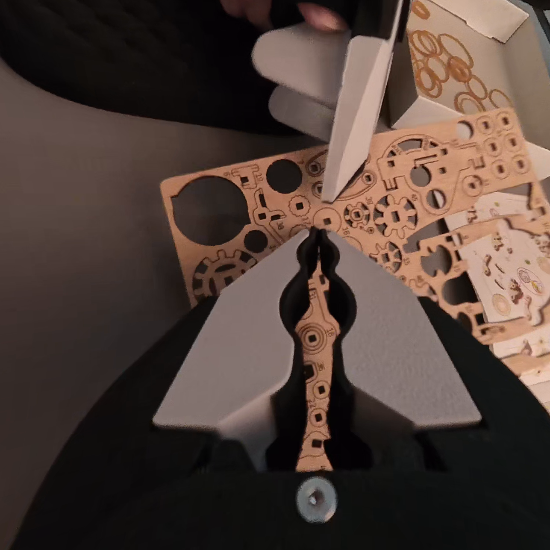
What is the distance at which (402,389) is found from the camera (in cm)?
6.8

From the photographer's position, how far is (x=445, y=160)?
154 millimetres

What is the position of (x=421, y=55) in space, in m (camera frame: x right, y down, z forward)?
(0.132, -0.197, 0.281)

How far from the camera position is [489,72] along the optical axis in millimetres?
312

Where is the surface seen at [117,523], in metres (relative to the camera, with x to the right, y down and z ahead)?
(-0.021, 0.034, 0.053)

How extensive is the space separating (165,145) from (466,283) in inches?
8.09

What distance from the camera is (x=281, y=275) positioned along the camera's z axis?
0.344ft

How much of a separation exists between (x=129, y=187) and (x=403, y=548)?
0.567 ft

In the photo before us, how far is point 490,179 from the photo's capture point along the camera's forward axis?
0.504ft

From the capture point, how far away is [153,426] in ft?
0.23

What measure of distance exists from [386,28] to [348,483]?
0.480 feet

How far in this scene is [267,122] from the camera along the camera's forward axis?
7.84 inches

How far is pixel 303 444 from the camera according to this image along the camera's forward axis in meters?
0.15

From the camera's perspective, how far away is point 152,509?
54 millimetres

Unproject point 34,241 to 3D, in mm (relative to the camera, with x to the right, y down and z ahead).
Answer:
(-96, -15, 156)
